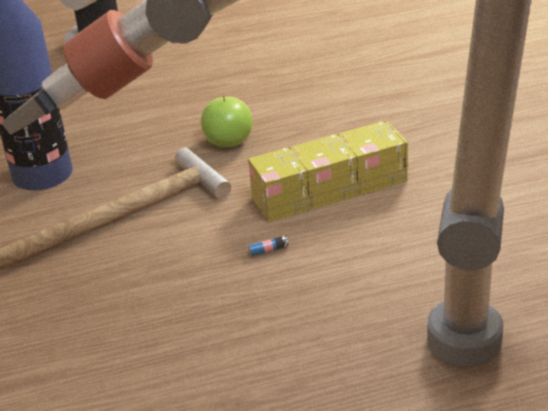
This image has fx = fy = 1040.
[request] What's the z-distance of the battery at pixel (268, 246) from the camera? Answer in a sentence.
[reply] It's roughly 131 centimeters from the lens.
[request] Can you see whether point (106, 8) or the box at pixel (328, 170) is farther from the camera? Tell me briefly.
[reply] Point (106, 8).
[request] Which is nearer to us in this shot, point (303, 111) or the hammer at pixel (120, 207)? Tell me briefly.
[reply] The hammer at pixel (120, 207), I think.
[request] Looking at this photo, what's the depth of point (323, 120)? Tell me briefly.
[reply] 157 centimeters.
